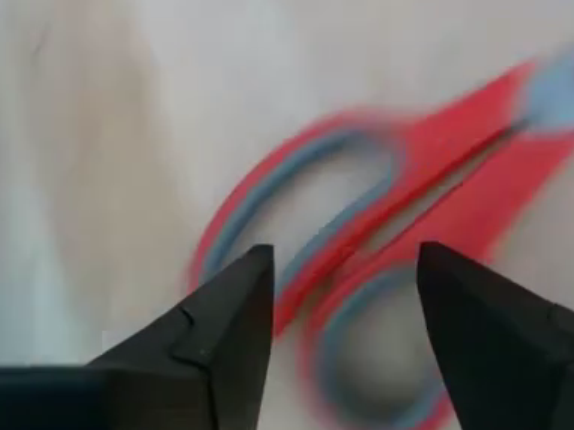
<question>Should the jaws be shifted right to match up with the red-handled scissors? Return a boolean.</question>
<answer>True</answer>
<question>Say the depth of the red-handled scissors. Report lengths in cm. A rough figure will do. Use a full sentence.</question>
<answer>The camera's distance to the red-handled scissors comes out to 12 centimetres.</answer>
